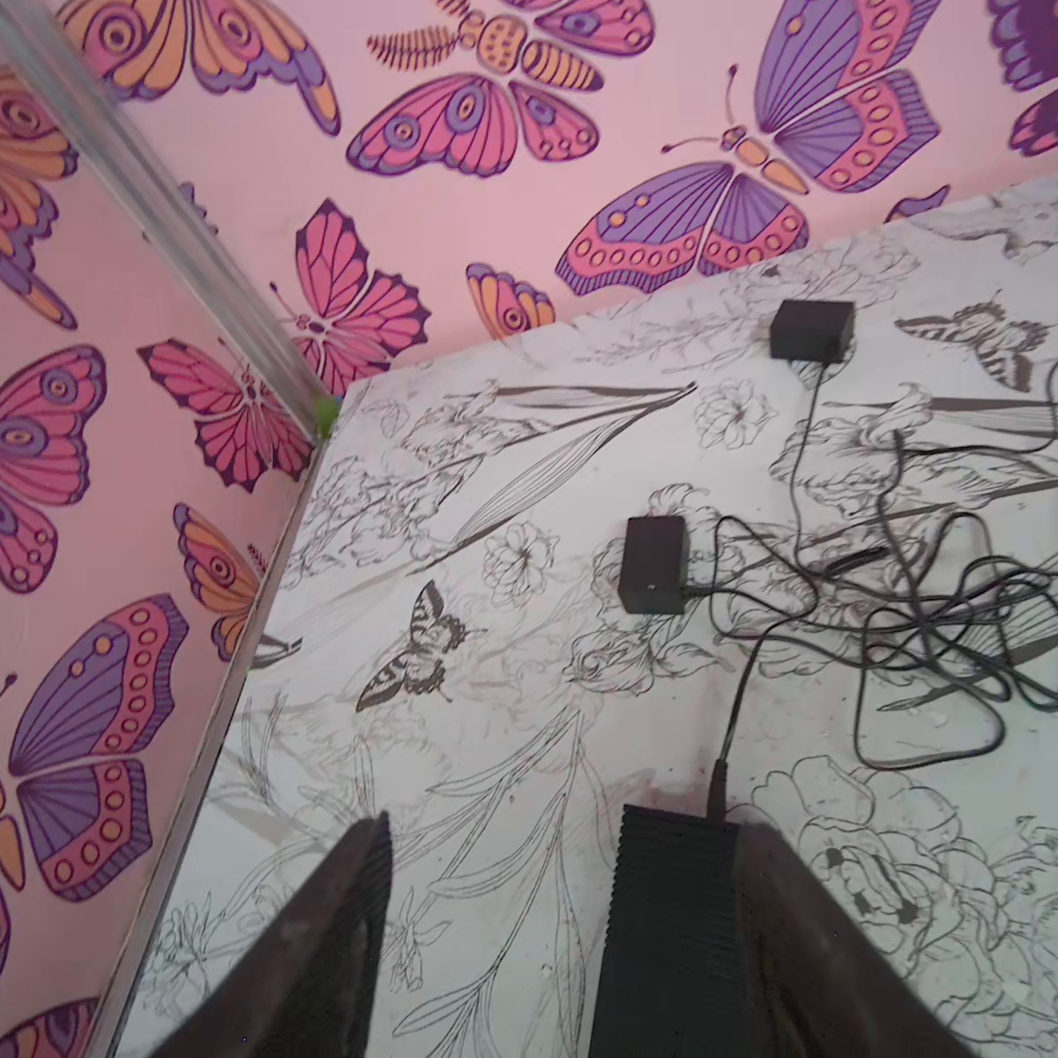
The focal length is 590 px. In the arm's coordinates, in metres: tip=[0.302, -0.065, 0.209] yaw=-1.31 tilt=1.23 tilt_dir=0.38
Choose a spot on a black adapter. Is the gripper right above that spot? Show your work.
Black adapter: at (671, 915)
Spot straight below the gripper: (699, 999)
Offset right in the picture ≈ -0.007 m
Offset up in the picture ≈ 0.025 m
Picture right, in the arm's axes = (cos(yaw), sin(yaw)) = (cos(-1.31), sin(-1.31)) = (0.258, -0.966)
Picture up, in the arm's axes = (-sin(yaw), cos(yaw)) = (0.966, 0.258)
Move = offset right · picture right + offset up · picture up = -0.007 · (0.258, -0.966) + 0.025 · (0.966, 0.258) = (0.022, 0.013) m
Goal = tip + move = (0.302, -0.065) + (0.022, 0.013) = (0.324, -0.052) m
Distance to move = √(0.022² + 0.013²) = 0.026 m
Lined up (within 0.02 m)? 0.026 ≥ 0.02, so no
